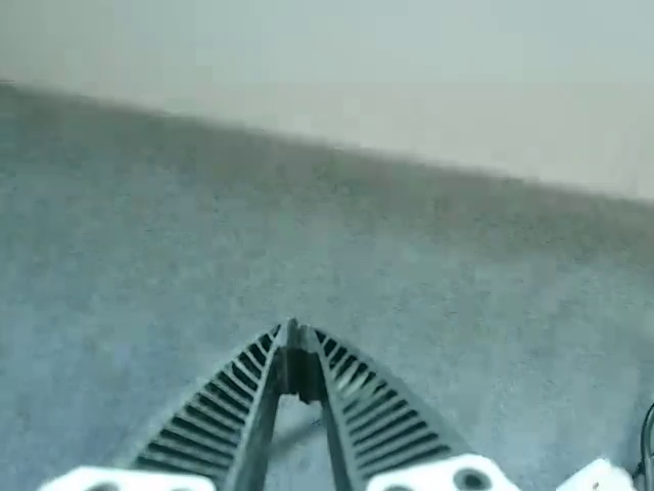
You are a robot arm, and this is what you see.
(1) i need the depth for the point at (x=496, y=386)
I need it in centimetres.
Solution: ~28.7 cm.
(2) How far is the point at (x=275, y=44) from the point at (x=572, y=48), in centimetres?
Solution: ~22.4 cm.
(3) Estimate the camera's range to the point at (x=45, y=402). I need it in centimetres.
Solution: ~23.7 cm.
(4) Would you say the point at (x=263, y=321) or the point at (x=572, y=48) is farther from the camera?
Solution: The point at (x=572, y=48).
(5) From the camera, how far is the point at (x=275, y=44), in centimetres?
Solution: ~37.0 cm.
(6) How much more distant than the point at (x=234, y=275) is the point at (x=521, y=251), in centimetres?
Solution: ~6.0 cm.
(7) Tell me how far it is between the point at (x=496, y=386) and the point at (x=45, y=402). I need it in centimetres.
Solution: ~25.4 cm.
